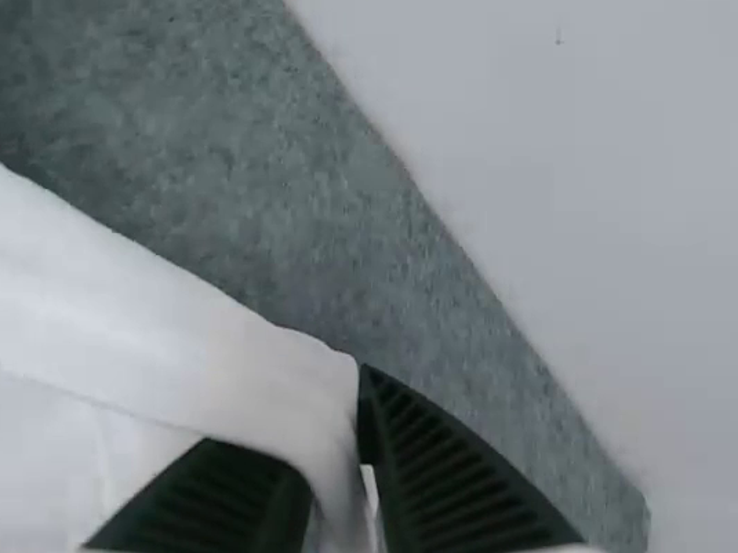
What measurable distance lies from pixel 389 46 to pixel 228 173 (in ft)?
0.40

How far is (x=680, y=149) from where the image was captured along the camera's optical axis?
1.019ft

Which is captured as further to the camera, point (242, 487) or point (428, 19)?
point (428, 19)

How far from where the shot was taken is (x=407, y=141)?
0.39 metres

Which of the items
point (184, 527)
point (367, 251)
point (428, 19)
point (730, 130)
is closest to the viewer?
point (184, 527)

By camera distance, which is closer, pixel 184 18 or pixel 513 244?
pixel 184 18

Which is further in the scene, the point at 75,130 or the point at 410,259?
the point at 410,259

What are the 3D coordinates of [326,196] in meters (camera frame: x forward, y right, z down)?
(0.357, -0.025, -0.046)

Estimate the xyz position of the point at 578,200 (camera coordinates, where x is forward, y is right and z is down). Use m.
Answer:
(0.365, 0.125, -0.045)

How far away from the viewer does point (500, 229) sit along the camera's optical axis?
0.41 metres

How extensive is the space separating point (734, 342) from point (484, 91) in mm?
215

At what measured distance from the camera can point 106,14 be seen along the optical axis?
282mm

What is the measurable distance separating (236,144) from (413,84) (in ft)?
0.37

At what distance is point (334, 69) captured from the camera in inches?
14.47

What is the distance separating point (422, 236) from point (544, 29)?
0.492 ft

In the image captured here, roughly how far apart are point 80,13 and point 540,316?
0.34m

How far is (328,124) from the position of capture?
0.36 meters

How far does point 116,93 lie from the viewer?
0.926 feet

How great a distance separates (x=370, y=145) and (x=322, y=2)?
8.6 centimetres

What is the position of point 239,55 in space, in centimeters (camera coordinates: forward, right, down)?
(32.5, -6.8, -11.6)

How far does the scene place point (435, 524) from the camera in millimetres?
88

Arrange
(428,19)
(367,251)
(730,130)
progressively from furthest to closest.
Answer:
(367,251), (428,19), (730,130)

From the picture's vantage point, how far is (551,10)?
0.30 metres
